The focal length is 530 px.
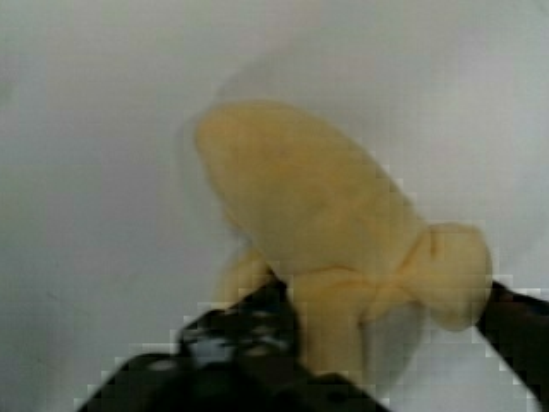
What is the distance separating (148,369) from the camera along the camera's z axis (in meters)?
0.101

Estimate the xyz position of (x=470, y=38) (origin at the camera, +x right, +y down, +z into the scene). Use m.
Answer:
(0.063, -0.054, 0.170)

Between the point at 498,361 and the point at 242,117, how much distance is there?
11.9 cm

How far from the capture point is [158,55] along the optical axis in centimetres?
17.3

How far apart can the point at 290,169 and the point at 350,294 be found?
4.1 cm

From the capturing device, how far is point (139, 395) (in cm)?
9.3

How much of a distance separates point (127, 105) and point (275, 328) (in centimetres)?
9.4

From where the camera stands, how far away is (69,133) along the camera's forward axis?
0.175 meters

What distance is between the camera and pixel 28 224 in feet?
0.582

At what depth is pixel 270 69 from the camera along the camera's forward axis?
0.567 feet

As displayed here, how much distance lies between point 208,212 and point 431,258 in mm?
73

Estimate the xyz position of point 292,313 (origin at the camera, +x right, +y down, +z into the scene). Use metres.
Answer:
(0.005, 0.028, 0.137)

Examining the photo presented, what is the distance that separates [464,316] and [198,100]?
0.106 m

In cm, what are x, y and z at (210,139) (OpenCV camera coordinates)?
(-2.0, -2.1, 16.5)

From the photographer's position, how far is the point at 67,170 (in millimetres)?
176

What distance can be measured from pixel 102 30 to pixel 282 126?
0.068m

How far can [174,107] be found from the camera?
6.84 inches

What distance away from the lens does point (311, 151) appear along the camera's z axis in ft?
0.527
